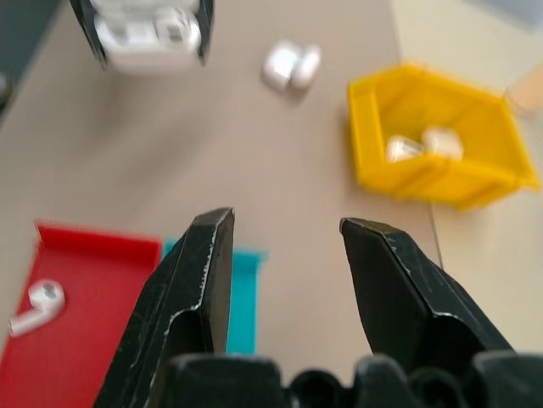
1. Estimate how far from the lens pixel (82, 216) is. Use meters.
0.237 m
2. Estimate how far from the lens pixel (466, 125) is. Use meters.
0.376 m
3. Estimate how far from the lens pixel (95, 342) is. Use meters.
0.204 m
4. Estimate how far from the lens pixel (80, 240) is. Use meters.
0.211 m
5. Estimate how far from the lens pixel (222, 323) is. Use meters.
0.072 m
6. Estimate how far from the lens pixel (34, 59) is. Use meters.
0.278 m
7. What's the camera depth reading for pixel (260, 75)? Use meters.
0.375 m
